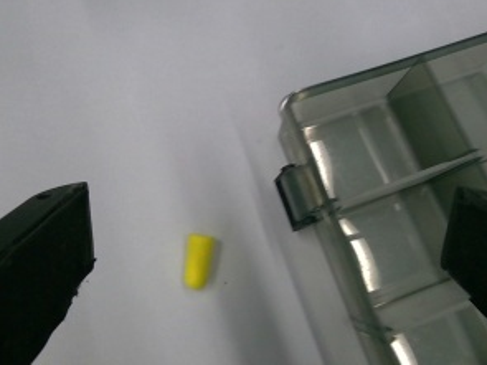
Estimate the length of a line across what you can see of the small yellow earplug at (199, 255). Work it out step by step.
Real size ≈ 2.4 cm
Opposite edges: (196, 288), (201, 236)
Size in the image = √((201 − 196)² + (288 − 236)²) = 52 px
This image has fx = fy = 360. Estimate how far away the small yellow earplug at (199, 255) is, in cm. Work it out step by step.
Distance from the camera = focal length × real size / size in the image = 360 × 2.4 / 52 = 16.6 cm
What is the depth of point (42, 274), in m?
0.067
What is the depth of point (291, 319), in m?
0.164
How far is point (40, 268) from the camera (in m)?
0.066
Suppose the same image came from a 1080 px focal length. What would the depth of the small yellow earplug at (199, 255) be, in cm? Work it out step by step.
Distance from the camera = focal length × real size / size in the image = 1080 × 2.4 / 52 = 49.8 cm
